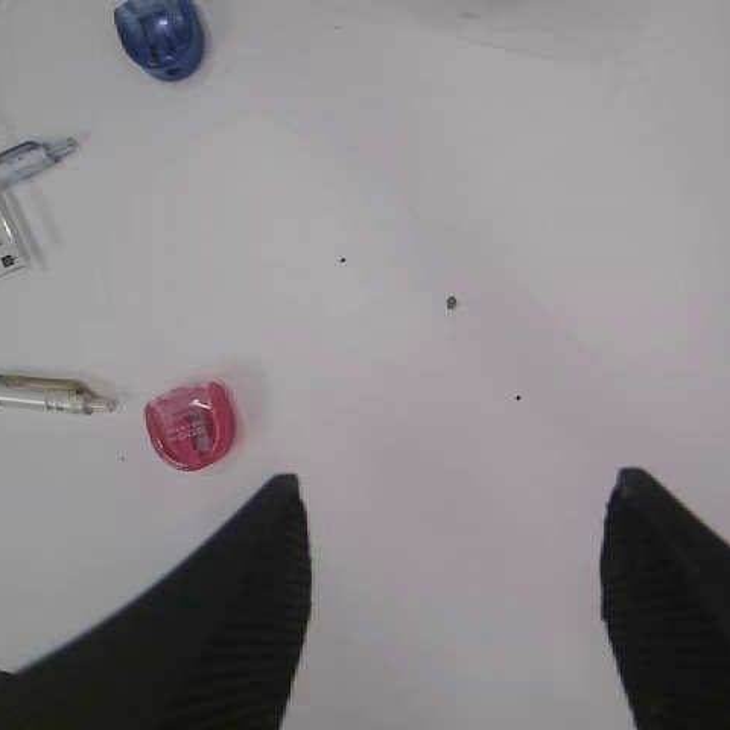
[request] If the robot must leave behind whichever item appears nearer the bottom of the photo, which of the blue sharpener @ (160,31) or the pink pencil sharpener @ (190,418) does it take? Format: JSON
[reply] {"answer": "the blue sharpener"}
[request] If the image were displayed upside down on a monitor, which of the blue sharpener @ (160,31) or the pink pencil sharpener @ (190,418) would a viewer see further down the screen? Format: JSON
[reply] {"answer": "the blue sharpener"}
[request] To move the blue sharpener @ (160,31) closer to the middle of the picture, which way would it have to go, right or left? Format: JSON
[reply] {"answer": "right"}
